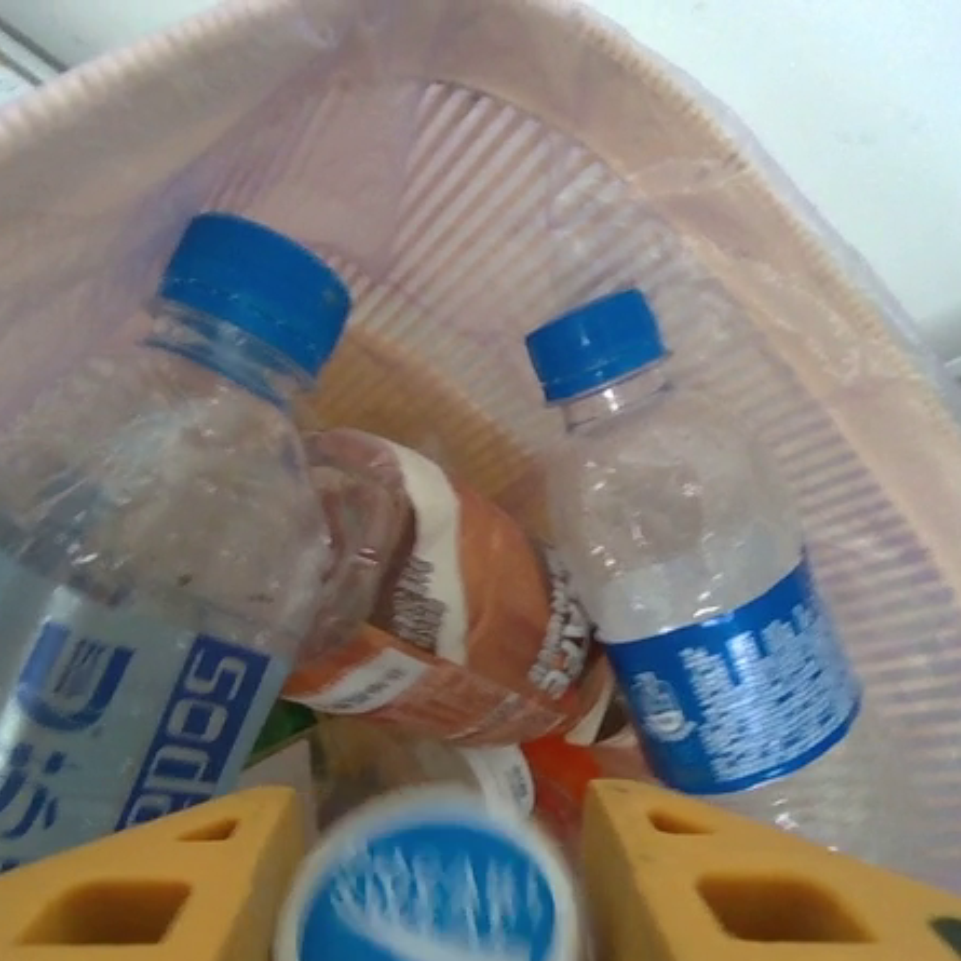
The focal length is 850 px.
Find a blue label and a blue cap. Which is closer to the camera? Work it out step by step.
Blue label: at (743, 696), depth ≈ 18.3 cm
Blue cap: at (234, 271), depth ≈ 14.1 cm
Comparison: 14.1 < 18.3
Closer to the camera: blue cap
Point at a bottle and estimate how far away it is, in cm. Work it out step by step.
Position in the image: (672, 508)
Endpoints: (604, 642), (806, 560)
Size in pixels = √((806 − 604)² + (642 − 560)²) = 218 px
Actual size ≈ 4.9 cm
Depth = focal length × actual size ÷ size in pixels = 850 × 4.9 ÷ 218 = 19.1 cm
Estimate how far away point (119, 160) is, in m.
0.112
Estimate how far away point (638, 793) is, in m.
0.087
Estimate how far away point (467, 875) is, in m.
0.077
